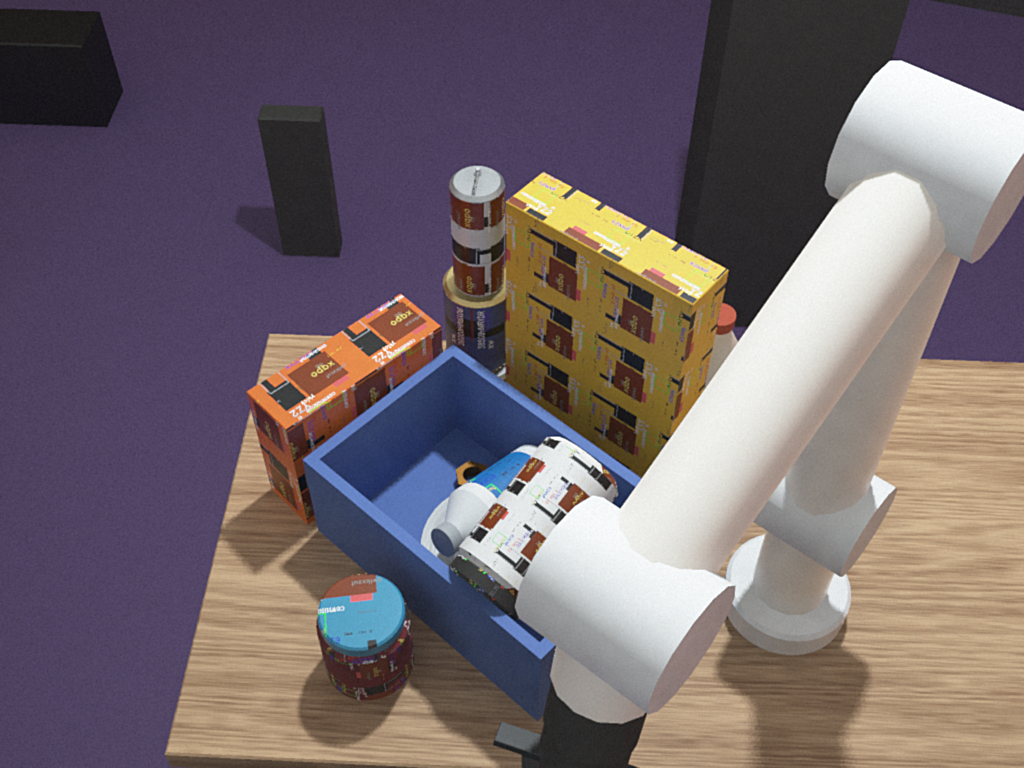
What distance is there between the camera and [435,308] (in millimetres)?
2570

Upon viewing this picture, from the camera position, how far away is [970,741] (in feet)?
3.42

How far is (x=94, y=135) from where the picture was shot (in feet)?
9.70

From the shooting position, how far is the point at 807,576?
3.386 feet

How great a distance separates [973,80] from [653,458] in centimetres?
242.5

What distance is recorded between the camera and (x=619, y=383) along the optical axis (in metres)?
1.13

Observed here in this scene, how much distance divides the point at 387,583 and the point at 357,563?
130mm

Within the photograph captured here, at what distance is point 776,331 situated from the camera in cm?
67.9

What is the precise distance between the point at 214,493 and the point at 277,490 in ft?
3.61

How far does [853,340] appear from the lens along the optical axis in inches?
26.55

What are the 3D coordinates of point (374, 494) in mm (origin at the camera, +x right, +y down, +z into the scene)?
(-143, 115, 1208)

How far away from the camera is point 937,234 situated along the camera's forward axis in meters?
0.68

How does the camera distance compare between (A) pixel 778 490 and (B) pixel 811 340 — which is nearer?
(B) pixel 811 340

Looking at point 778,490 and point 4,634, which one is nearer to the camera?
point 778,490

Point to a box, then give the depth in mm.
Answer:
(605, 320), 1081 mm

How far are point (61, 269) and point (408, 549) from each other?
6.249 ft

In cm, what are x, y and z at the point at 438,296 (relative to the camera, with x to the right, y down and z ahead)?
(-16.4, -19.5, 259.4)

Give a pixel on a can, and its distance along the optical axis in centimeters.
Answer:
[478,231], 112.2 centimeters

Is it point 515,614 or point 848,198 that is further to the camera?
point 515,614
